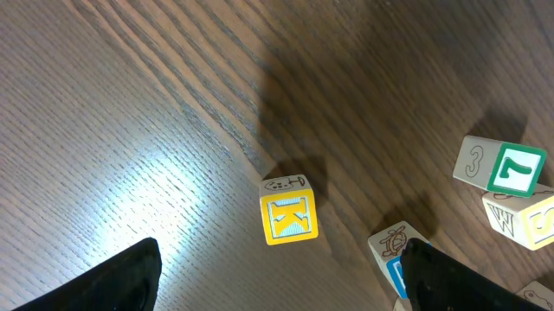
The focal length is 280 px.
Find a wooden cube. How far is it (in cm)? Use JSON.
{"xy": [287, 201], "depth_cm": 15.4}
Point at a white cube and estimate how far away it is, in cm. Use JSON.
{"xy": [387, 242], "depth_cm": 18.3}
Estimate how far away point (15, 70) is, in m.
0.16
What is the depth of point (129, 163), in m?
0.17
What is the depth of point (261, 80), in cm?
16.8
